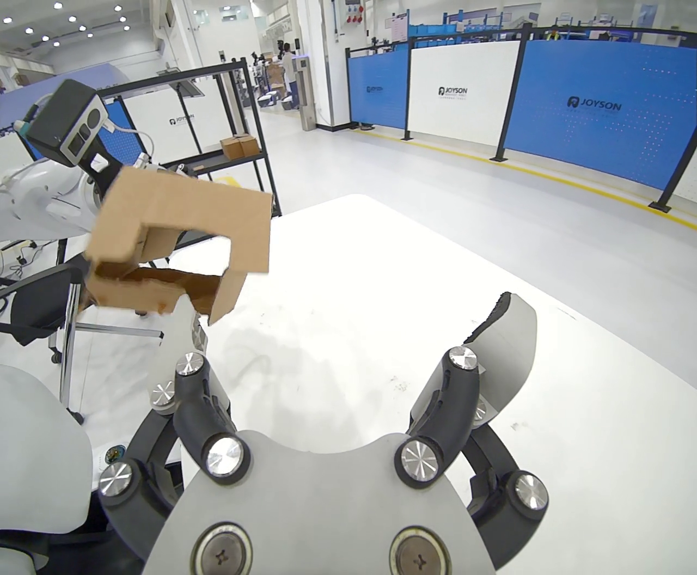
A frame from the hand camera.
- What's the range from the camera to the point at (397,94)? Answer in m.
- Roughly 3.341 m from the viewpoint.
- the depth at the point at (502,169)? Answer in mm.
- That's 2415 mm.
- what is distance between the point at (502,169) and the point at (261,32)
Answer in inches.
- The distance is about 199.4 in.
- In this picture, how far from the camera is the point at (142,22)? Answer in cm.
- The depth is 386.3 cm.
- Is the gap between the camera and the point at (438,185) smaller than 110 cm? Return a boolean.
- false
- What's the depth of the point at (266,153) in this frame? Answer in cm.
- 137.7 cm.
